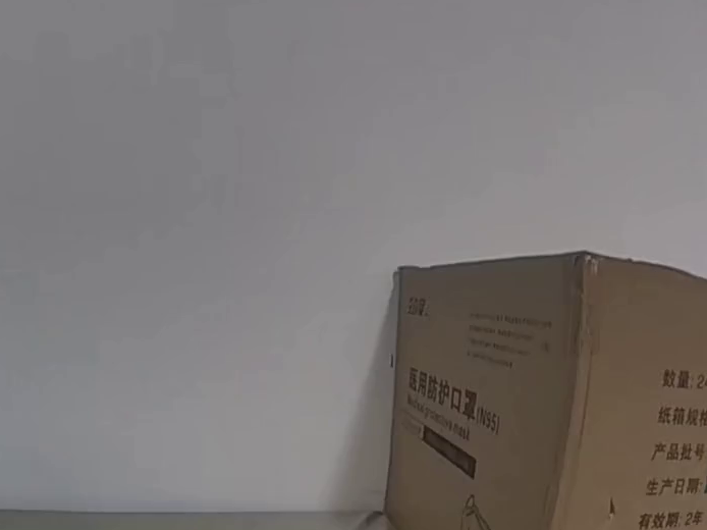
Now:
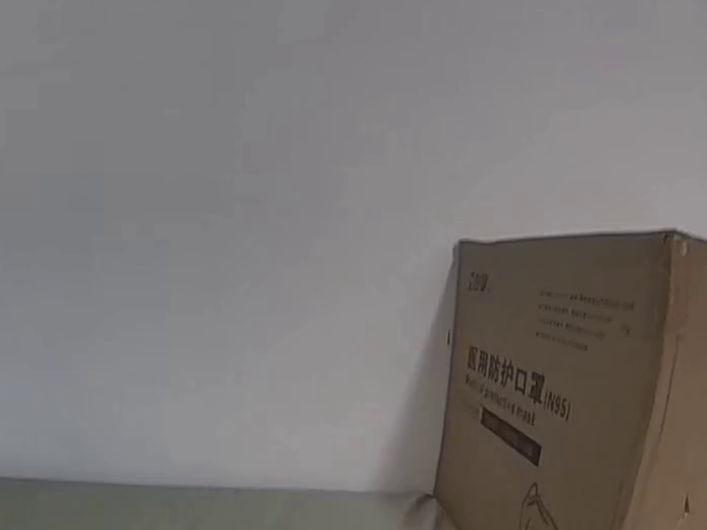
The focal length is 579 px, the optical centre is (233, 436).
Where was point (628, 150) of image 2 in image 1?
[562, 172]
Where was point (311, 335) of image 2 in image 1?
[259, 364]
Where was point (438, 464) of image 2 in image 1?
[387, 481]
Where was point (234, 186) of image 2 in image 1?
[182, 223]
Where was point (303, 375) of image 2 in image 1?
[252, 402]
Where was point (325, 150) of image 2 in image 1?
[268, 186]
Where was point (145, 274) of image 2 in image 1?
[99, 310]
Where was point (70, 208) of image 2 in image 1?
[27, 248]
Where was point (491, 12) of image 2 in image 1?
[426, 46]
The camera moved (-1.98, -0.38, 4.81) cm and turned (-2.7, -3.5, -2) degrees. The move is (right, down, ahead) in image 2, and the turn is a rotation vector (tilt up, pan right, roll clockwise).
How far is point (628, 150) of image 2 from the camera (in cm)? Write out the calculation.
In image 1: (562, 172)
Lens distortion: too large to triangulate
Estimated depth ≈ 92.3 cm
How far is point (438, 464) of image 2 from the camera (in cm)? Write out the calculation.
In image 1: (387, 481)
Lens distortion: too large to triangulate
Estimated depth ≈ 111.7 cm
